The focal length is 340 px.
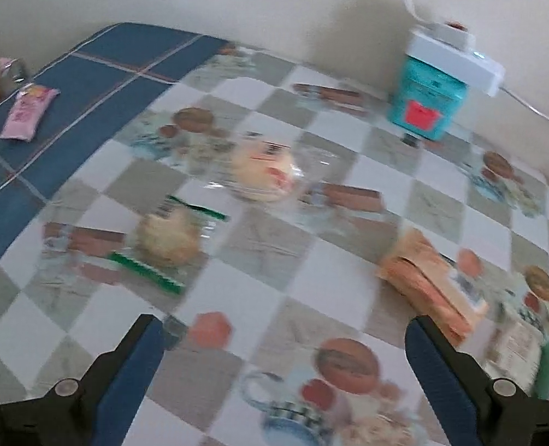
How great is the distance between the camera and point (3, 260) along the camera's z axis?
244 mm

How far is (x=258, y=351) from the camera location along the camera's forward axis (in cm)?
23.2

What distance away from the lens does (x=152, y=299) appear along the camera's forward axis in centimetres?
24.6

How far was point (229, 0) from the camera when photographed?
43.6 centimetres

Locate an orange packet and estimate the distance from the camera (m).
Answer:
[429, 285], 0.237 m

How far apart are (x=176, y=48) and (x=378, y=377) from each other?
516 millimetres

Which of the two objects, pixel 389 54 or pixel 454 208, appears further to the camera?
pixel 389 54

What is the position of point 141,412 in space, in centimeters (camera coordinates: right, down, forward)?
(-9.5, 13.3, 19.6)

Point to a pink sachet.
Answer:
(28,113)

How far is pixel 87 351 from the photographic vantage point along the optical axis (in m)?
0.215

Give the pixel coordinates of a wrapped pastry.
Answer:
(265, 173)

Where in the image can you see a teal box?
[426,105]

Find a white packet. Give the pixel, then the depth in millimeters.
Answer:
[517, 345], 223 millimeters

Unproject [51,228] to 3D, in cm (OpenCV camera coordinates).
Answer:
(-21.3, 0.4, 27.0)

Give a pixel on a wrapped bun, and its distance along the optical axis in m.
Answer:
(167, 241), 0.252 m

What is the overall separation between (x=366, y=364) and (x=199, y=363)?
0.124m

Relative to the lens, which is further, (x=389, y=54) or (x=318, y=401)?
(x=389, y=54)

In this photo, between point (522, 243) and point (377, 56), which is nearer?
point (522, 243)

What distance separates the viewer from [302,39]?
1.437 feet

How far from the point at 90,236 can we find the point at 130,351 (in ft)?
0.739

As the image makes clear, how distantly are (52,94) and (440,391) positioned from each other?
517 millimetres

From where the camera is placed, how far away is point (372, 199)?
32.1 centimetres

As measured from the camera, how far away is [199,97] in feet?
1.281
